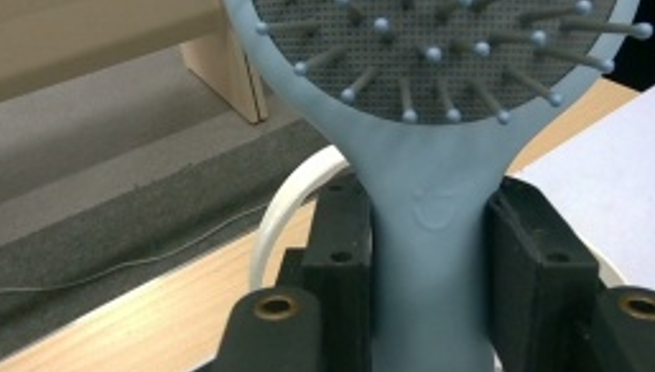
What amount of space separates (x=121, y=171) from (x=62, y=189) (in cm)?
16.7

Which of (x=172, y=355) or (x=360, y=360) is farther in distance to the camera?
(x=172, y=355)

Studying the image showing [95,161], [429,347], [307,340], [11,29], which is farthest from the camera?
[95,161]

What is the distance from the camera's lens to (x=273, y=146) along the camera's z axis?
175.9 centimetres

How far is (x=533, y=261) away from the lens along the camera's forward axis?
7.4cm

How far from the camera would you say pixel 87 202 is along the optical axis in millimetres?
1636

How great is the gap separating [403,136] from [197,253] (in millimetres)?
1392

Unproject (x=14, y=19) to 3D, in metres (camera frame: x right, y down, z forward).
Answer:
(-0.728, -0.391, 1.348)

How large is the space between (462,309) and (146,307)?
13.07 inches

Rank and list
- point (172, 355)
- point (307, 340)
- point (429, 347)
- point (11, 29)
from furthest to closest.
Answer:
point (11, 29)
point (172, 355)
point (429, 347)
point (307, 340)

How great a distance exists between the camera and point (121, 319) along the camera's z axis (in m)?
0.379

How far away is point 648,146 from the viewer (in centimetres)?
41.4

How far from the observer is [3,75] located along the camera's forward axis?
4.601 ft

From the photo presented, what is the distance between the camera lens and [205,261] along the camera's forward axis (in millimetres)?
413

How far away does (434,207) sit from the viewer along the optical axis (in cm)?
8.9

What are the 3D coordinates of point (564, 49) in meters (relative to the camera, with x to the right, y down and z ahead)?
(0.036, -0.021, 0.081)

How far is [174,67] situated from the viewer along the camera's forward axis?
2.261m

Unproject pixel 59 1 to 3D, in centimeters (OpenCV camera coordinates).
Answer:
(-63.7, -44.4, 137.5)

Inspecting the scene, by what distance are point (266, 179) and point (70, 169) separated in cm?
63.5

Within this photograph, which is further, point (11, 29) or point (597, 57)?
point (11, 29)

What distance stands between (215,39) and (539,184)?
1.609 meters
